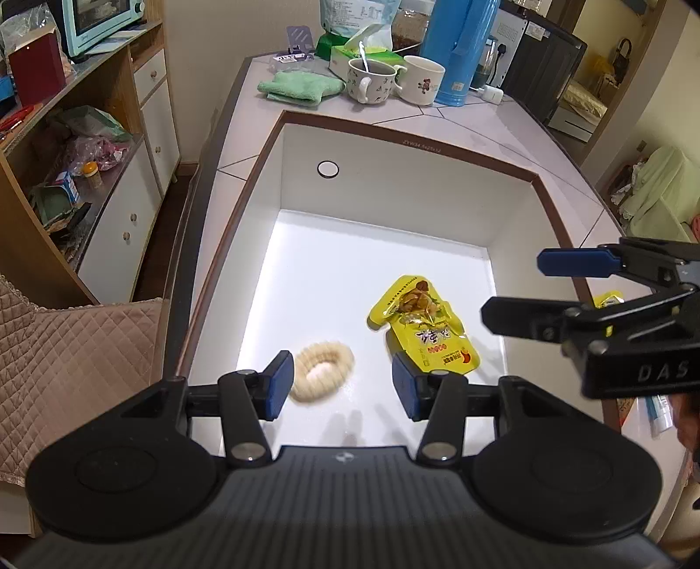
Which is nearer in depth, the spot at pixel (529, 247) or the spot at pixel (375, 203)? The spot at pixel (529, 247)
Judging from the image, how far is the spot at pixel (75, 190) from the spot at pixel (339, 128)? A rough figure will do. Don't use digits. Thirty-three inches
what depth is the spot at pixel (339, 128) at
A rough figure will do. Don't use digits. Ten inches
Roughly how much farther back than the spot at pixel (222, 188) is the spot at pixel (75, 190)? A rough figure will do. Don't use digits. Twelve inches
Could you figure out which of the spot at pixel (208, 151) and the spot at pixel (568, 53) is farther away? The spot at pixel (568, 53)
